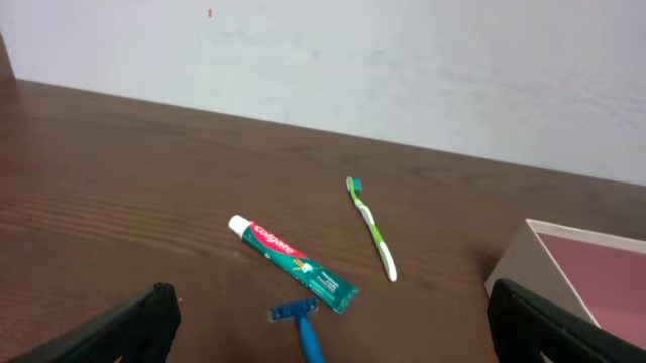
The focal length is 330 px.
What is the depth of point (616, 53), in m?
0.522
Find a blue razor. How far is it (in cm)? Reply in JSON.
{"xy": [297, 309], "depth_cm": 28.1}
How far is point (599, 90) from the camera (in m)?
0.553
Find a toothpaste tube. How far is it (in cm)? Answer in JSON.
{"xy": [335, 291], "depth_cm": 29.2}
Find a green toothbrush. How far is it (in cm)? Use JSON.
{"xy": [355, 188], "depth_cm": 44.7}
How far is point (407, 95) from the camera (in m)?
0.573
